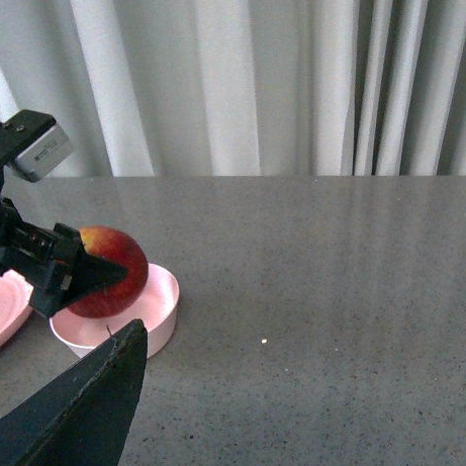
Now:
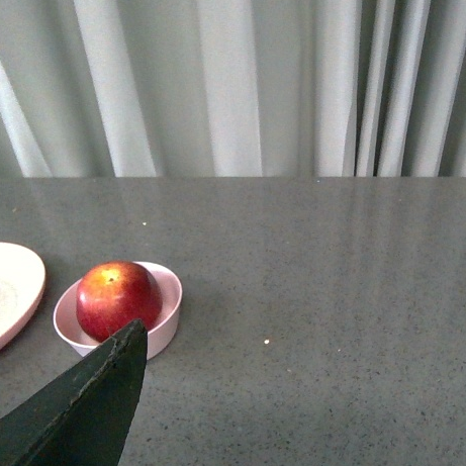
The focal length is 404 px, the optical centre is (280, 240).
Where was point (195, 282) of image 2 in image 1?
[193, 282]
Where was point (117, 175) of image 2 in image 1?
[115, 175]
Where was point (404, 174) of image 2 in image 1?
[403, 173]
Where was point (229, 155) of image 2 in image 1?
[227, 154]
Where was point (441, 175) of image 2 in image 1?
[439, 173]
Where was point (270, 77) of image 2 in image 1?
[268, 76]
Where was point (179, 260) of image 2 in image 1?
[176, 259]
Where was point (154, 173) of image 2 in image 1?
[151, 172]
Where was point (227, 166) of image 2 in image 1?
[225, 165]
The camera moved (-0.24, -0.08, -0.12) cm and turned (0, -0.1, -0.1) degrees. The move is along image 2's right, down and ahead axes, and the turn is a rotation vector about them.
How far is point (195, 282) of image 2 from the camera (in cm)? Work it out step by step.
Match in image 1: (193, 282)
Lens distortion: small
Corrected for the turn = (193, 282) rotated by (0, 0.1, 0.1) degrees = (194, 282)
Shift in x = 194 - 195 = -1 px, too small to triangulate
Depth by eye ≈ 47.2 cm
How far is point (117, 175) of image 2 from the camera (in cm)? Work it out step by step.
Match in image 1: (115, 175)
Lens distortion: small
Corrected for the turn = (115, 175) rotated by (0, 0.1, 0.1) degrees = (116, 175)
Shift in x = 116 - 117 = -1 px, too small to triangulate
Depth by eye ≈ 73.5 cm
